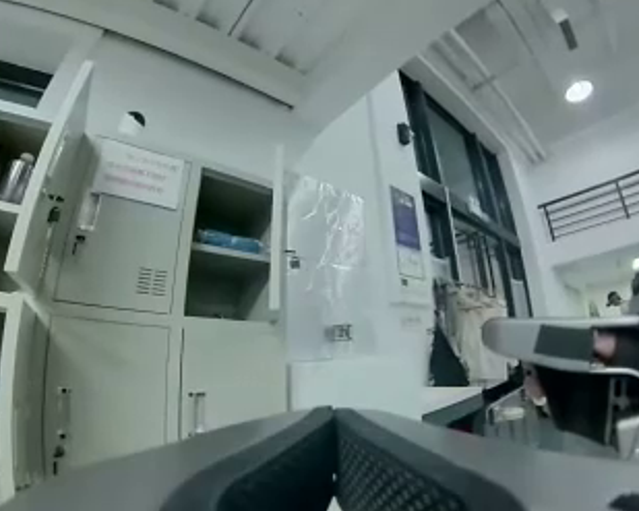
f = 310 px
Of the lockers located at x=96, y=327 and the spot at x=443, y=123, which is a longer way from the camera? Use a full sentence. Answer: Between the lockers located at x=96, y=327 and the spot at x=443, y=123, the more distant from the lens is the spot at x=443, y=123.
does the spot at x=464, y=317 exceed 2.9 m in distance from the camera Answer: No
